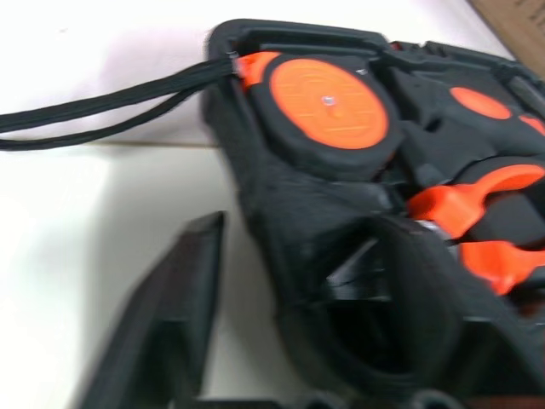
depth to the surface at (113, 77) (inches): 5
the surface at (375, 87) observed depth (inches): 5
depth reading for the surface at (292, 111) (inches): 5
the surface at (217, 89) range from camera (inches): 5
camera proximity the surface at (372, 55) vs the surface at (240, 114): surface at (240, 114)
